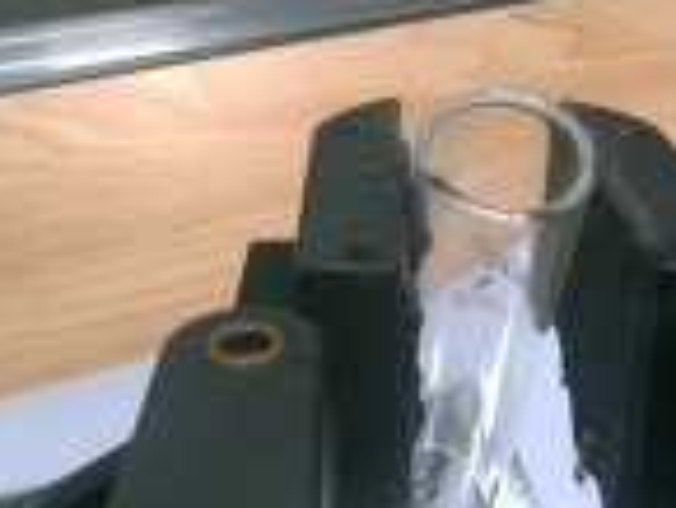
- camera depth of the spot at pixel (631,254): 83mm
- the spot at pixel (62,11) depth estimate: 1248mm
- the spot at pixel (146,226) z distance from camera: 268mm
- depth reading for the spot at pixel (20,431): 210mm
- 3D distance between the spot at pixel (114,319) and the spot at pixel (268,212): 51mm
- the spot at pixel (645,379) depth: 81mm
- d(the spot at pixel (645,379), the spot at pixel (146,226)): 202mm
